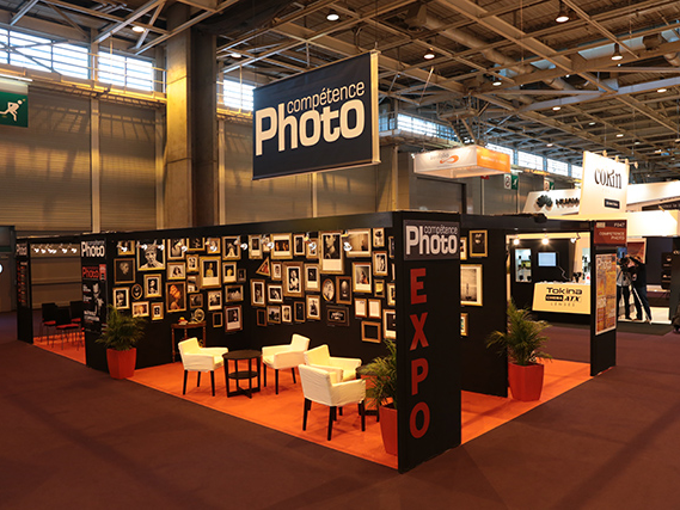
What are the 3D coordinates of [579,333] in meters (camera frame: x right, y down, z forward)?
(5.31, 1.75, 11.70)

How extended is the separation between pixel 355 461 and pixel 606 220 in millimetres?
5319

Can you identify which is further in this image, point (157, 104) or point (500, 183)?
point (500, 183)

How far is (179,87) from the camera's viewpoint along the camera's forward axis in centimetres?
1203

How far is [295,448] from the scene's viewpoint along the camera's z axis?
16.8 feet

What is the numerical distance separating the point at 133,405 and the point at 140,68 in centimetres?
1211

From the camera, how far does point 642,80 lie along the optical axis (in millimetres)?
15723

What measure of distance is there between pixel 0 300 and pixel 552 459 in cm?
1585

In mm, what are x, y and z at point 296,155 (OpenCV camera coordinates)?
(-393, -907, 4817)

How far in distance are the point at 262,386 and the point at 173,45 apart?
8663 millimetres

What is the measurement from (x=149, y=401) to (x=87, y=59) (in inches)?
458

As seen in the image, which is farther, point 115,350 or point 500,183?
point 500,183

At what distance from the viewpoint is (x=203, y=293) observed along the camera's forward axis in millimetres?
9315

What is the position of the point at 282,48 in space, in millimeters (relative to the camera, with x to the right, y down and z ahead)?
(-1406, -5070, 12923)

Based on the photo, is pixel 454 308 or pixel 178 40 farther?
pixel 178 40

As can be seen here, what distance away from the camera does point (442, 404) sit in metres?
4.95

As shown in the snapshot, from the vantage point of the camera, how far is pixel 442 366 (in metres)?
4.98

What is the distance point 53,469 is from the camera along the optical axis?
4.71m

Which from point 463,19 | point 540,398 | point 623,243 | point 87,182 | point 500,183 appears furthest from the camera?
point 500,183

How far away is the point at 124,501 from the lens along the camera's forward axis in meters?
4.11

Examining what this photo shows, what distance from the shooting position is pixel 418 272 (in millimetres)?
4691

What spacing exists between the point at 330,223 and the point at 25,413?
14.8 feet

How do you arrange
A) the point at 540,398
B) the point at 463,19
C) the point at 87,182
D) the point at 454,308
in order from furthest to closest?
the point at 87,182 > the point at 463,19 > the point at 540,398 > the point at 454,308
